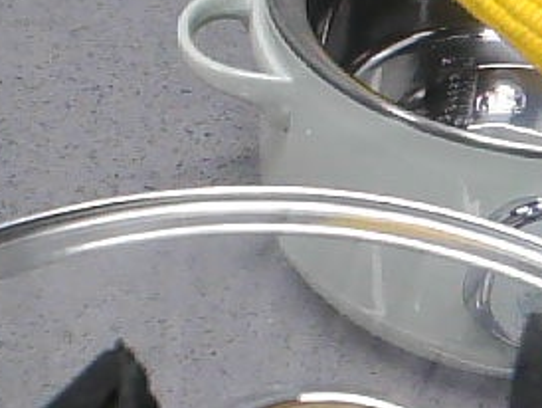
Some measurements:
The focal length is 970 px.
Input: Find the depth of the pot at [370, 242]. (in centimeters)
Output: 20.2 cm
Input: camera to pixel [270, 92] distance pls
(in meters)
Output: 0.365 m
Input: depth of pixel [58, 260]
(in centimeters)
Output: 19.4 cm
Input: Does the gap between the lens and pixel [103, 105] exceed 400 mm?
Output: yes
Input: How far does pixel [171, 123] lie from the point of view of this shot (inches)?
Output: 21.4 in
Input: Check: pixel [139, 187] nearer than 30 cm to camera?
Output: no
